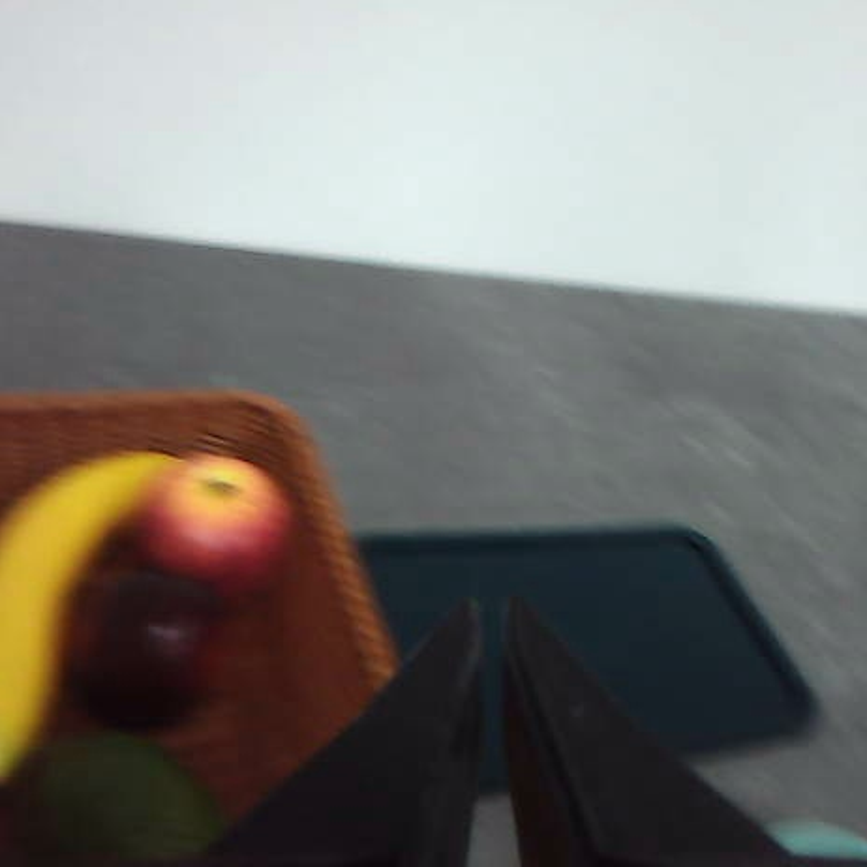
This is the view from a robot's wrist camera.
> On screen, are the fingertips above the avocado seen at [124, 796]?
Yes.
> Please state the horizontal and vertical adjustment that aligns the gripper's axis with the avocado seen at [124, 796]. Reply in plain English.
To center the avocado seen at [124, 796] on the tool axis, the gripper moves 12.6 cm to the left and 15.1 cm down.
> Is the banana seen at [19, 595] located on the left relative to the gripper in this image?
Yes.
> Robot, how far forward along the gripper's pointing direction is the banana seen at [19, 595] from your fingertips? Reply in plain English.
Along the gripper's pointing direction, the banana seen at [19, 595] lies ahead of the fingertips by 19.8 cm.
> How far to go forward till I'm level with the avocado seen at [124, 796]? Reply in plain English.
The approach-axis offset between the TCP and the avocado seen at [124, 796] is 12.2 cm.
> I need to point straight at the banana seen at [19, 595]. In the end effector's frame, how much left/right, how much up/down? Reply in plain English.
The alignment correction needed for the banana seen at [19, 595] in the tool frame is 19.4 cm to the left and 12.0 cm down.
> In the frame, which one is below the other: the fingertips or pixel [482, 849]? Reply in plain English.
In the frame, pixel [482, 849] is below the fingertips.
